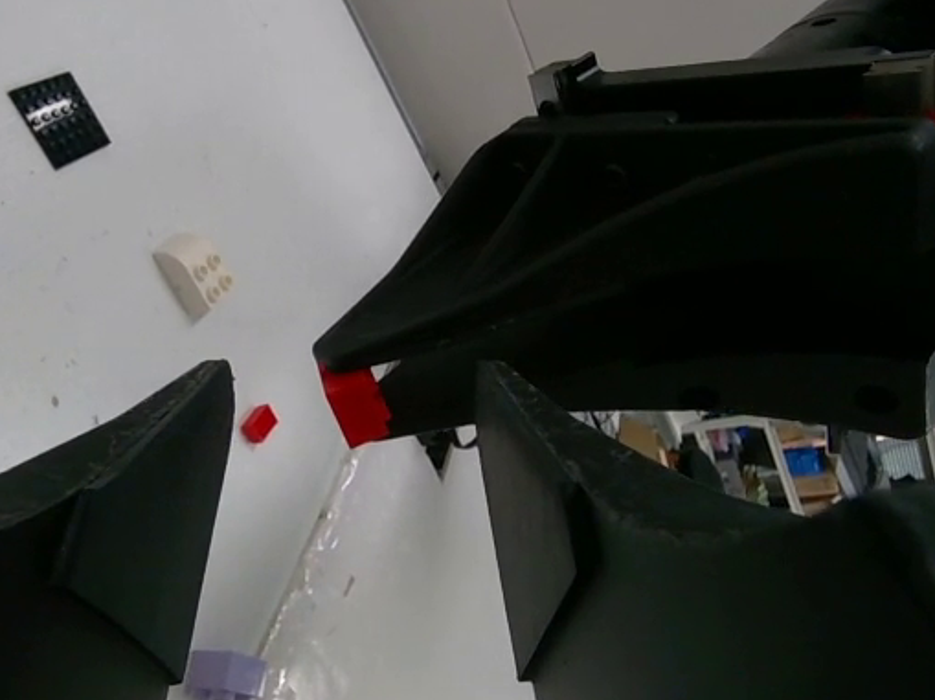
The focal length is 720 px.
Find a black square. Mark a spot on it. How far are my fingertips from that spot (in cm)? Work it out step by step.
Where the fingertips would meet: at (347, 377), depth ~ 14.9 cm
Black square: at (54, 109), depth ~ 41.4 cm
Ahead = object depth - fingertip depth = 41.4 - 14.9 = 26.5 cm
Right of the fingertips ~ -18.1 cm
Down from the fingertips ~ -12.6 cm
Total distance = sqrt(ahead**2 + right**2 + down**2) = sqrt(26.5**2 + (-18.1)**2 + (-12.6)**2) = 34.5 cm
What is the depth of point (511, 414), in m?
0.11
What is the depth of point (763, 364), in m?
0.15
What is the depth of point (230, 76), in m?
0.57
